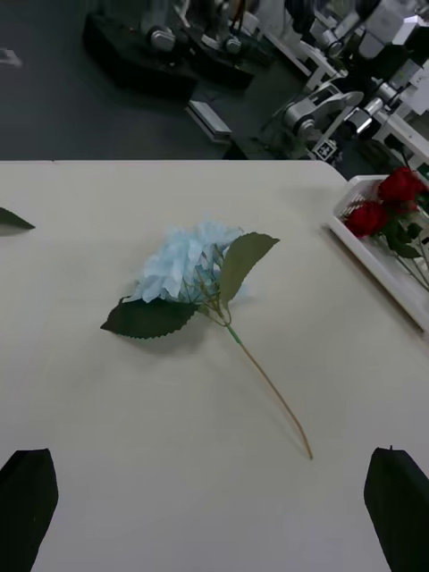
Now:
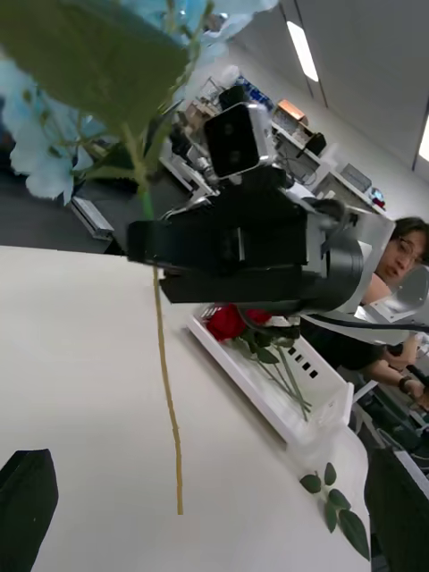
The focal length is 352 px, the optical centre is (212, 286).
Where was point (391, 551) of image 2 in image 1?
on the gripper
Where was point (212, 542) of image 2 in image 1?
[361, 392]
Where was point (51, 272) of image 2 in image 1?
[211, 180]
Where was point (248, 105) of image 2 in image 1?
out of view
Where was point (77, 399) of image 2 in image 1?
[251, 283]
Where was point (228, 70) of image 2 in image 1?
out of view
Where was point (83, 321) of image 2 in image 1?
[243, 221]
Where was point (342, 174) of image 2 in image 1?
out of view
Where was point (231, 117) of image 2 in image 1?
moved
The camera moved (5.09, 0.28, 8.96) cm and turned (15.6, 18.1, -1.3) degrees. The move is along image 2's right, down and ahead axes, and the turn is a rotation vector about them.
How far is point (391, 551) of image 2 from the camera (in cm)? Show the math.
Match in image 1: it moves with the camera, so can't triangulate
Estimated depth ≈ 8.5 cm
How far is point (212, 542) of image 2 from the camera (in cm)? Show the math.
Match in image 1: (361, 392)
Lens distortion: too large to triangulate
Estimated depth ≈ 38.6 cm
